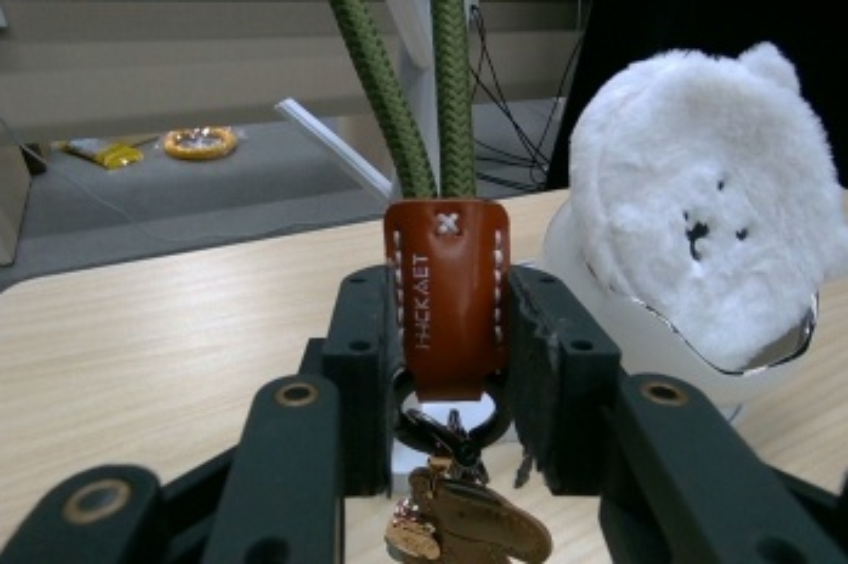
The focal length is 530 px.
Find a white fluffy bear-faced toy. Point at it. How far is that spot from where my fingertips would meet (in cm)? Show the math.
Where the fingertips would meet: at (450, 307), depth ≈ 11.4 cm
White fluffy bear-faced toy: at (703, 200), depth ≈ 23.5 cm
Ahead = object depth - fingertip depth = 23.5 - 11.4 = 12.1 cm
Right of the fingertips ≈ 12.4 cm
Down from the fingertips ≈ -4.0 cm
Total distance = sqrt(ahead^2 + right^2 + down^2) = sqrt(12.1^2 + 12.4^2 + (-4.0)^2) = 17.8 cm
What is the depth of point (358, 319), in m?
0.08
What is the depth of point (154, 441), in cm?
25.6
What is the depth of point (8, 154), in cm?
153.6
